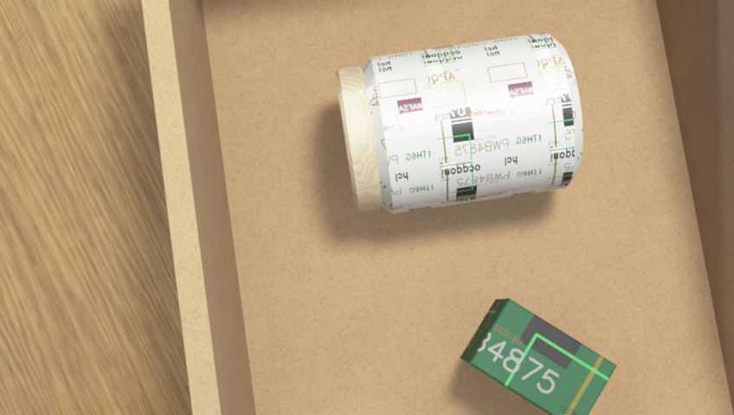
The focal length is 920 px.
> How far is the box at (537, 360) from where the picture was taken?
Approx. 48.3 centimetres
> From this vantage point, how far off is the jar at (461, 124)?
Approx. 46.6 centimetres
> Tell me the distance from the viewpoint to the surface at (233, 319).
Approx. 49.9 centimetres
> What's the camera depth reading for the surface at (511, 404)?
Approx. 53.5 centimetres
